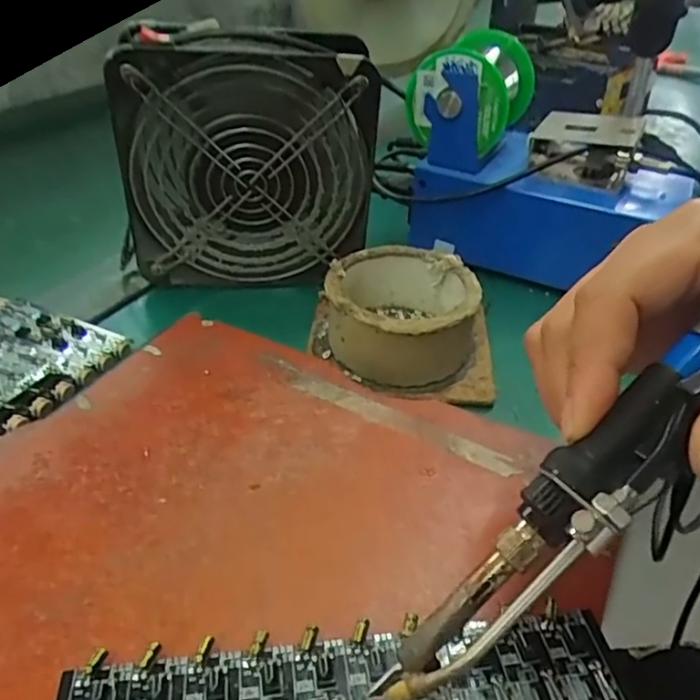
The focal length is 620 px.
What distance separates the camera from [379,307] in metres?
0.41

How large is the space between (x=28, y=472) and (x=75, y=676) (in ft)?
0.30

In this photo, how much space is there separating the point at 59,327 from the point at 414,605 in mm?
265

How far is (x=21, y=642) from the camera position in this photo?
0.19 meters

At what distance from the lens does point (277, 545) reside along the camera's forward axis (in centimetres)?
22.4

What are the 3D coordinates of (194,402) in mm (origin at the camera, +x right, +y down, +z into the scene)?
(-71, 24, 283)

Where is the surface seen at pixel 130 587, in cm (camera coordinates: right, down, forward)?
(-7.4, 8.0, 20.9)

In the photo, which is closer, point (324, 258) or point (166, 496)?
point (166, 496)

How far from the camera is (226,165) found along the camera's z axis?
368mm

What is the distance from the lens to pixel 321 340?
15.02 inches

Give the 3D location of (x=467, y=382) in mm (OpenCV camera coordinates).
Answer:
(67, 19, 353)

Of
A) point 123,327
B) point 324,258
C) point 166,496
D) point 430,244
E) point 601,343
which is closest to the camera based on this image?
point 601,343

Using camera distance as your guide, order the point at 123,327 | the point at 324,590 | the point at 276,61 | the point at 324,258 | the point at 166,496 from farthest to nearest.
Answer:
1. the point at 324,258
2. the point at 123,327
3. the point at 276,61
4. the point at 166,496
5. the point at 324,590

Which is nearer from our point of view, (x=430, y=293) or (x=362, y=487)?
(x=362, y=487)

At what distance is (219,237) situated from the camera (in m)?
0.40

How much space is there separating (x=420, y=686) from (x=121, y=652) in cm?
9.2

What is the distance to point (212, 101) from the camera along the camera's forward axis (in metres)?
0.34

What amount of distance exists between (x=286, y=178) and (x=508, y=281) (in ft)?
0.58

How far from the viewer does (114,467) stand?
249 millimetres

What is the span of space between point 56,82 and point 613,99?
69.6 cm

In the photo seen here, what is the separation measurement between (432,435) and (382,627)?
9.4cm

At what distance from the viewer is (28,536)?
0.728 ft

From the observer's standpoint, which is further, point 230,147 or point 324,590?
point 230,147
